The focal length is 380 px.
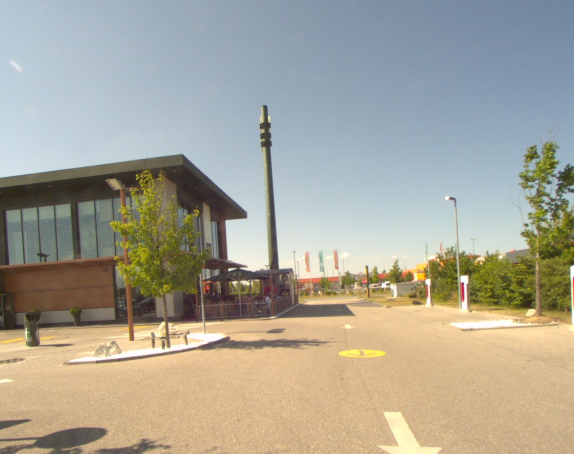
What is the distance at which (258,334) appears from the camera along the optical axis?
1354 centimetres

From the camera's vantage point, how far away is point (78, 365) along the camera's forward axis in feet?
29.2

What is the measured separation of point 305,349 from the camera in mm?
9937

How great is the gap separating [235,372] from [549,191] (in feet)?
40.9

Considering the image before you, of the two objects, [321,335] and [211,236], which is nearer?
[321,335]

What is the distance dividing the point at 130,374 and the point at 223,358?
2.22m

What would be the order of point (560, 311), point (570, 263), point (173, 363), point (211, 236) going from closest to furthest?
point (173, 363)
point (560, 311)
point (570, 263)
point (211, 236)

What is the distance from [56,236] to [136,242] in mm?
17181

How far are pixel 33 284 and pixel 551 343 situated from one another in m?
26.7

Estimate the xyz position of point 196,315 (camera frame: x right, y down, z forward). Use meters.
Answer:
(-6.04, 5.80, 23.83)

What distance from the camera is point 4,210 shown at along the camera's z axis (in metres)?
24.0

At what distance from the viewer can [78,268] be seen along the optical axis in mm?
22823

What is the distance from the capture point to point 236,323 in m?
19.4

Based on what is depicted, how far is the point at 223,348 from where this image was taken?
10353 millimetres

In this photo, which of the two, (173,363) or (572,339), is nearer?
(173,363)

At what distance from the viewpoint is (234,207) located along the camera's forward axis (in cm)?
3240

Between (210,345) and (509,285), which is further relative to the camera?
(509,285)

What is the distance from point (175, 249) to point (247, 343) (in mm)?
3660

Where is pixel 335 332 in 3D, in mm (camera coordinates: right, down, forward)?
(1746, 3850, 13353)

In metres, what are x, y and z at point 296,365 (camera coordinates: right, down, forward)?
(0.20, 3.00, 7.81)

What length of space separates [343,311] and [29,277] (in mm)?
20787

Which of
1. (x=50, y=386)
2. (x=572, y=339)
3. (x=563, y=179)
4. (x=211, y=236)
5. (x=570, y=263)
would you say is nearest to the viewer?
(x=50, y=386)

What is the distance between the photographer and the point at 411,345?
33.2 feet
